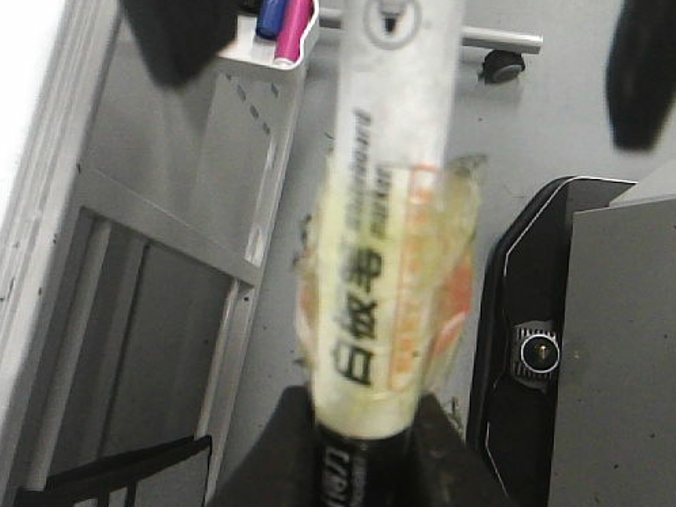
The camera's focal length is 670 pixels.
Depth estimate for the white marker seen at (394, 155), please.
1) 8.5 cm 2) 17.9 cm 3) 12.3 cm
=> 1)
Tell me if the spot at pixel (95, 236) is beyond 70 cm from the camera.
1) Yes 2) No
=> 2)
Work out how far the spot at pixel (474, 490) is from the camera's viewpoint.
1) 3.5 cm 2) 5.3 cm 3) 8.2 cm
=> 3)
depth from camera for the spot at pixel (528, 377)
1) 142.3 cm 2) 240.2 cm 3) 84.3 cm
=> 3)
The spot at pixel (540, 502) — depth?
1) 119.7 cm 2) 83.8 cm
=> 2)
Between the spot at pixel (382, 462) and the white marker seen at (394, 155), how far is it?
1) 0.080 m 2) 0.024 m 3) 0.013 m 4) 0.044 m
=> 4)
